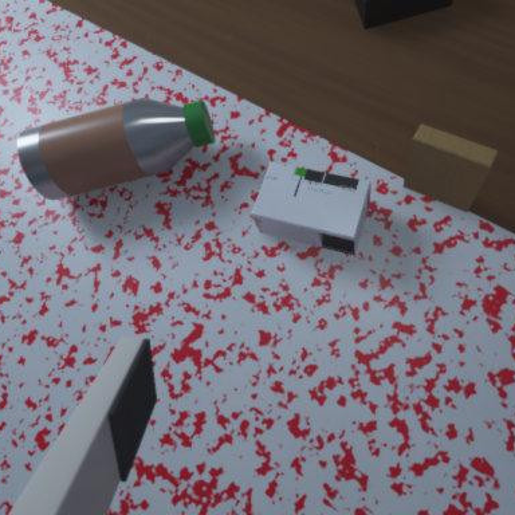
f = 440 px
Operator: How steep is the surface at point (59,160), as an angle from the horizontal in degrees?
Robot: Approx. 40°.
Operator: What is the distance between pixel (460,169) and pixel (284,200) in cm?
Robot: Approx. 10.4 centimetres.
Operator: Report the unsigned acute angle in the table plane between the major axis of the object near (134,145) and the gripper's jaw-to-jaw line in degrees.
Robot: Approx. 13°.
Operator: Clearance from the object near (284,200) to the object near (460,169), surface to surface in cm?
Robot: Approx. 2.5 centimetres.
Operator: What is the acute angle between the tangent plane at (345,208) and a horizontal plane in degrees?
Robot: Approx. 0°.
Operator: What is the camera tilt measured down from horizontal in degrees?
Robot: Approx. 66°.
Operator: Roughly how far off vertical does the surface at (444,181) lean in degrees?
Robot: Approx. 0°.
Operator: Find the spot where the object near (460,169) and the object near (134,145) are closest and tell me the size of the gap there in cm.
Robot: Approx. 13.3 centimetres.
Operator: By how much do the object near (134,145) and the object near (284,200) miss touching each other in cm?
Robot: Approx. 4.9 centimetres.
